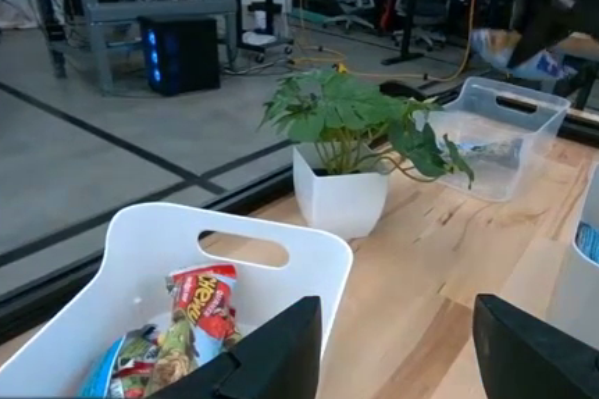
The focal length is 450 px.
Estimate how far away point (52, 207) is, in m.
2.052
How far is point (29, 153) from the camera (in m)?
2.461
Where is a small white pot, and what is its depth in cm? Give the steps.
Location: (339, 199)
Endpoints: (295, 185), (381, 212)
Span in pixels = sqrt((381 - 295)^2 + (212 - 185)^2) = 90 px
True span: about 8.0 cm
Distance = focal length * true span / span in pixels = 450 * 8.0 / 90 = 40.0 cm
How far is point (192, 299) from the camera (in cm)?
24.1
